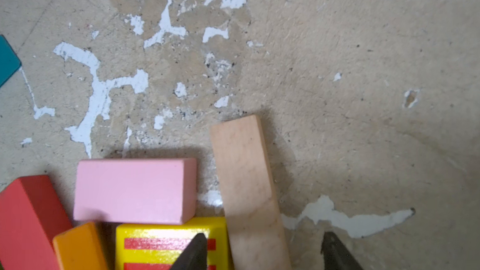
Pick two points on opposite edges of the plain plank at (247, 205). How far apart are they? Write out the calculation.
Real size ≈ 2.7 cm
Edge pixels: (224, 210), (277, 200)
Size in pixels = √((277 − 224)² + (210 − 200)²) = 54 px
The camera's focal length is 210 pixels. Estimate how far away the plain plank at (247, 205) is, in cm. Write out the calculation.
Distance from the camera = focal length × real size ÷ size in pixels = 210 × 2.7 ÷ 54 = 10.5 cm
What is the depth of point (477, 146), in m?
0.10
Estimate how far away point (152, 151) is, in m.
0.12
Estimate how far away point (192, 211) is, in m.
0.12
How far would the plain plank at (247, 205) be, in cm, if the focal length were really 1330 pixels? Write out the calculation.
Distance from the camera = focal length × real size ÷ size in pixels = 1330 × 2.7 ÷ 54 = 66.5 cm
